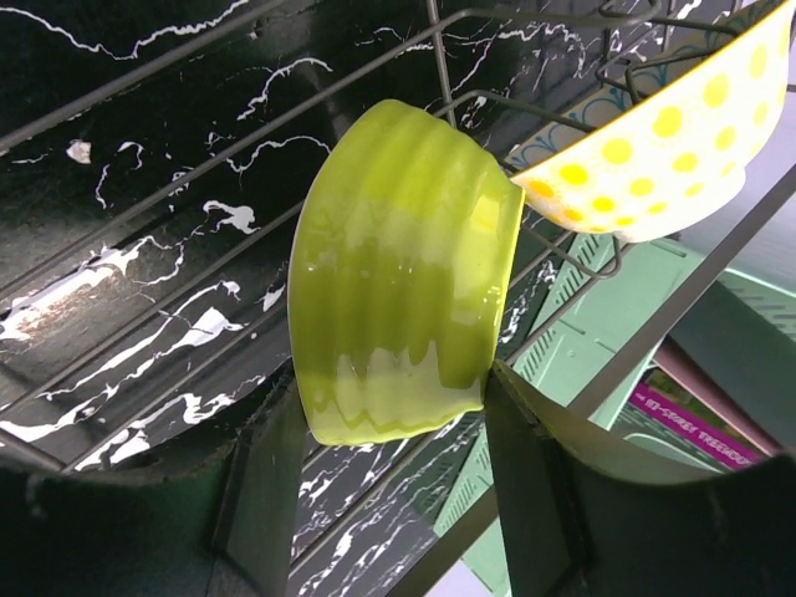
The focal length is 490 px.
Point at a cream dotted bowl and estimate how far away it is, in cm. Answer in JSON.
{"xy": [662, 162], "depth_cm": 15.8}
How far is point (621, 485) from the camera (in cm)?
5.5
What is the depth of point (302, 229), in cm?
11.0
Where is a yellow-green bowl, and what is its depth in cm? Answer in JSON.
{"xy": [404, 243], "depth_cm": 11.1}
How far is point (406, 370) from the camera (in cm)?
11.8
